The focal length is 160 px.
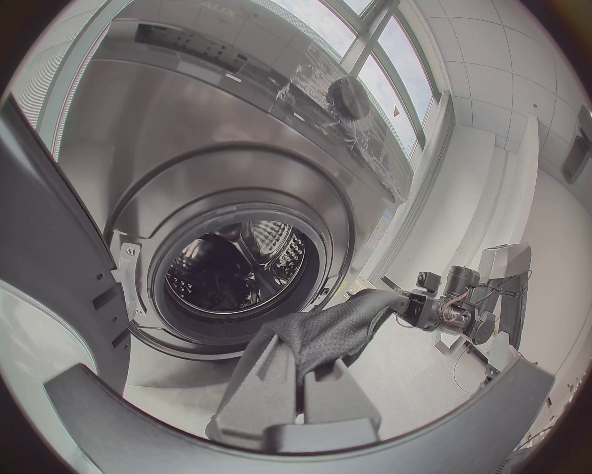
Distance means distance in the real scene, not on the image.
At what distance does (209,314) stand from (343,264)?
13.27 inches

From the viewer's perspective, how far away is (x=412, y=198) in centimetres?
161.0

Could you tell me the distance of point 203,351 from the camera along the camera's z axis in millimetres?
282

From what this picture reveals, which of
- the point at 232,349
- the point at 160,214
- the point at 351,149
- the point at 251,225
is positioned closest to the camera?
the point at 160,214

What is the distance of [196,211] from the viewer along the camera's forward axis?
0.525 ft

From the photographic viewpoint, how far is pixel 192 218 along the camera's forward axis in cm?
15.9

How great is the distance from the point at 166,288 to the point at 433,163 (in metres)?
2.60

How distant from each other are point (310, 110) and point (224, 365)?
568 millimetres

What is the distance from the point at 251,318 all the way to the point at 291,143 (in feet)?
1.30

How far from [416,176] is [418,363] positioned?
6.319ft

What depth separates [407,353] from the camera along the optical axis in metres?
0.91

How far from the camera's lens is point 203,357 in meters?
0.28

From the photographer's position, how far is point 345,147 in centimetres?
19.7

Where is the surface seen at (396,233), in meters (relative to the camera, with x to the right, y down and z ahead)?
(1.184, -0.043, 1.709)

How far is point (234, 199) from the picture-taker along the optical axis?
0.18 meters

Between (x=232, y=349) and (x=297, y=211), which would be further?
(x=232, y=349)

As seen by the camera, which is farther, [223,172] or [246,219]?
[246,219]

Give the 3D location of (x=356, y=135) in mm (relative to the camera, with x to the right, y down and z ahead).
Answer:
(83, -140, 190)

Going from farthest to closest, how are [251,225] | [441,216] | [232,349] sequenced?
[441,216] > [251,225] > [232,349]

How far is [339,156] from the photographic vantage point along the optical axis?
0.20 meters

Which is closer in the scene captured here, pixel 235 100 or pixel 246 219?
pixel 235 100

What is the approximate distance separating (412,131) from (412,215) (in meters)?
1.08

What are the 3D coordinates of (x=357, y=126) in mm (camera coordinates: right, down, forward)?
(84, -151, 185)
